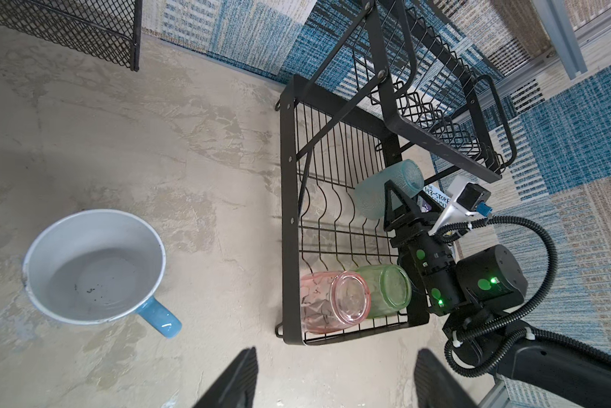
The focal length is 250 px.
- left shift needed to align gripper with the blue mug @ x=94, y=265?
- Yes.
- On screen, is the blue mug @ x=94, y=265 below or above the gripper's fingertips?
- Above.
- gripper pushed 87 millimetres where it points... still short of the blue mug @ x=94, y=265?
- Yes.
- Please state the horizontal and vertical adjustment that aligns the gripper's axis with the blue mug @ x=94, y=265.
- Left by 254 millimetres and down by 71 millimetres.
